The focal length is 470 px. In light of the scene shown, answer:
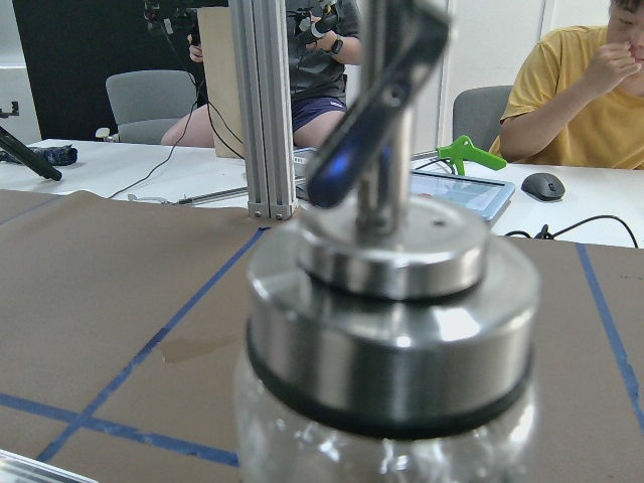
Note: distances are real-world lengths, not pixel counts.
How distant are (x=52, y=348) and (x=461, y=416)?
380 mm

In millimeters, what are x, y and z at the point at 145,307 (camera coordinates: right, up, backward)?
(-183, -70, -480)

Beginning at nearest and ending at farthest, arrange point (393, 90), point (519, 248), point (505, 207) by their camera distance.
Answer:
point (393, 90) → point (519, 248) → point (505, 207)

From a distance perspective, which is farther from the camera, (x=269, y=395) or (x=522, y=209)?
(x=522, y=209)

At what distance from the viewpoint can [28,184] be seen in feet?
3.83

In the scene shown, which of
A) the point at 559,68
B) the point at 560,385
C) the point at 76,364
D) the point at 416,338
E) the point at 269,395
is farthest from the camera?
the point at 559,68

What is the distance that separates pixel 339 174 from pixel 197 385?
0.28 meters

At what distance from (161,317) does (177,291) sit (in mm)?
49

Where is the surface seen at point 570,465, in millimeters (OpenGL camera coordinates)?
(160, -146, -300)

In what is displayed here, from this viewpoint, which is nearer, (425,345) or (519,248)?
(425,345)

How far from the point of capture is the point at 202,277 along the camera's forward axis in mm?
532

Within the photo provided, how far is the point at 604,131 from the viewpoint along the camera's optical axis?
1228 mm

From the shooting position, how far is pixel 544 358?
394mm

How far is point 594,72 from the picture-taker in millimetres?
1075

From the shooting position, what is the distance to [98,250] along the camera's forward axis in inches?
23.81

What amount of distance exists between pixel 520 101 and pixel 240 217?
0.95m

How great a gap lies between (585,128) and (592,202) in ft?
1.25

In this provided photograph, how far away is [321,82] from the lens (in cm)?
162.4

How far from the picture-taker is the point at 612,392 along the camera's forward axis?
0.36 metres

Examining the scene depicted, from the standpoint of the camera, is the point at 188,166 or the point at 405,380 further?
the point at 188,166

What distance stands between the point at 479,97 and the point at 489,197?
75.5 cm

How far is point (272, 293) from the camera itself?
196mm

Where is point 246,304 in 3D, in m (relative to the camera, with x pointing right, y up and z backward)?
(-0.079, -0.066, -0.475)
